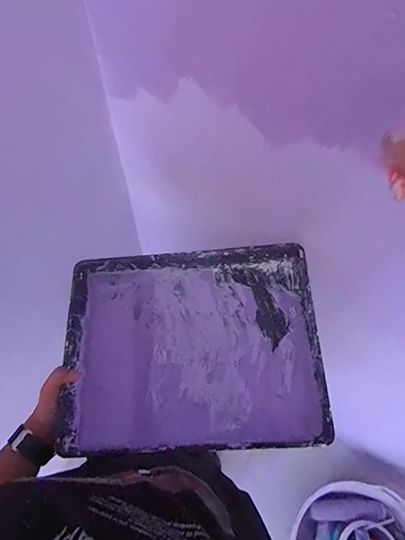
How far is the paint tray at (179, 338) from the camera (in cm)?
54.1
